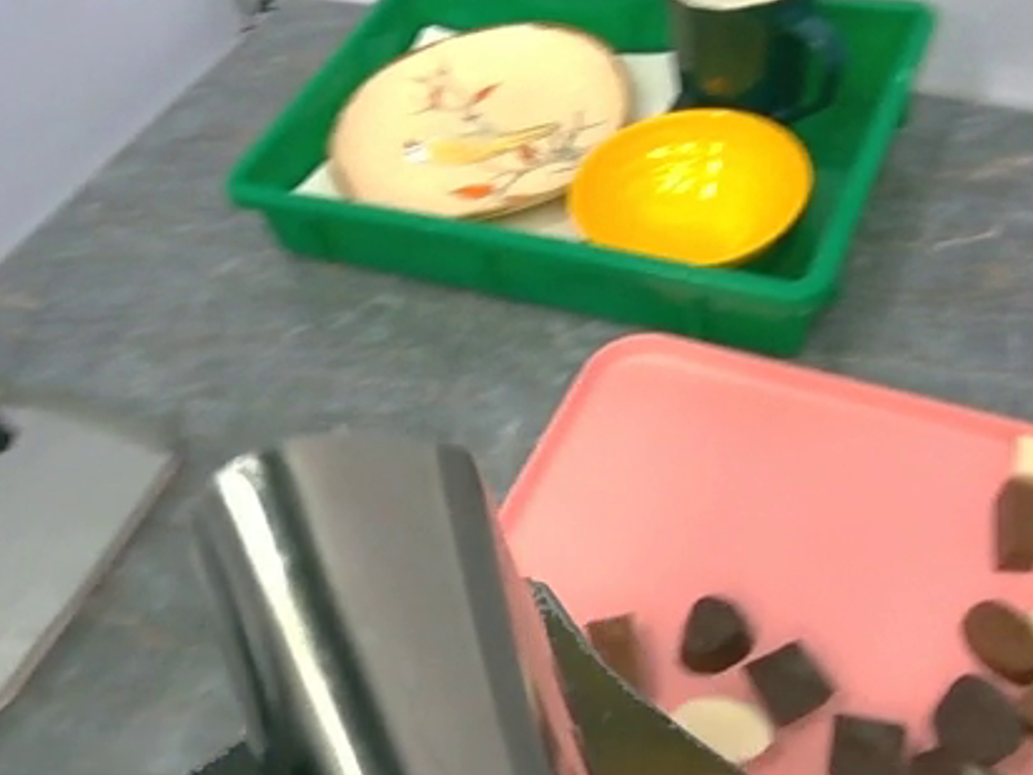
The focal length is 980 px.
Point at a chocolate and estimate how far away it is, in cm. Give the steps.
Location: (791, 683)
Edges: (760, 699), (819, 665)
Span in pixels = sqrt((819 - 760)^2 + (699 - 665)^2) = 68 px
Actual span ≈ 2.7 cm
Distance from the camera = focal length * actual span / span in pixels = 980 * 2.7 / 68 = 38.9 cm
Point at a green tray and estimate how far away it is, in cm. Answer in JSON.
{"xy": [763, 307], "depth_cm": 46.7}
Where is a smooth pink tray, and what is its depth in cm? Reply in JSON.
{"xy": [695, 470], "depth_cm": 48.1}
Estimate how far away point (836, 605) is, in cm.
42.6
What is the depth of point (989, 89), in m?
0.606
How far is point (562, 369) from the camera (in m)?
0.541
